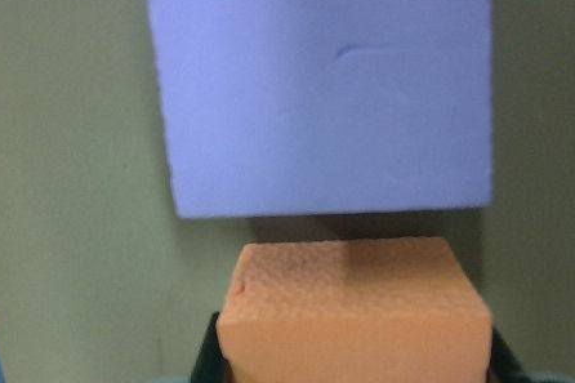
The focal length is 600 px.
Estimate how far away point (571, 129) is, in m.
0.167
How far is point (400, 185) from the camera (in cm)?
11.4
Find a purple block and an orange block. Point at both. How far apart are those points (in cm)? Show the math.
Purple block: at (320, 16), depth ~ 10.8 cm
Orange block: at (355, 342), depth ~ 12.5 cm
Difference across the image ~ 6.3 cm
Depth difference = 12.5 - 10.8 = 1.7 cm
Distance = sqrt(difference across the image**2 + depth difference**2) = sqrt(6.3**2 + 1.7**2) = 6.5 cm
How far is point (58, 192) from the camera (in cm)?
18.2
